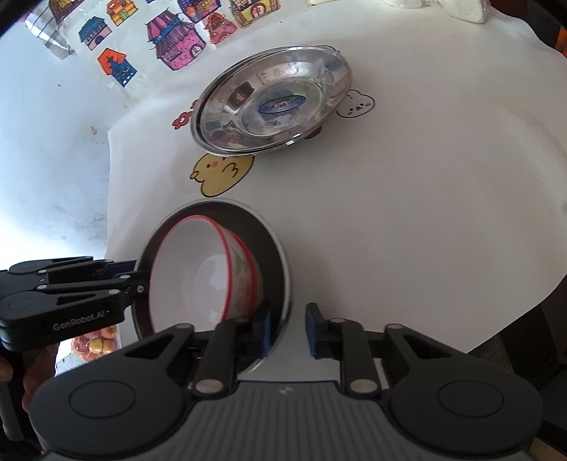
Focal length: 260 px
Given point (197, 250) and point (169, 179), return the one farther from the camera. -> Point (169, 179).
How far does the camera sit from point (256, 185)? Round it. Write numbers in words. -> Twenty-three centimetres.
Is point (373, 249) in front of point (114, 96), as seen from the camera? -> Yes.
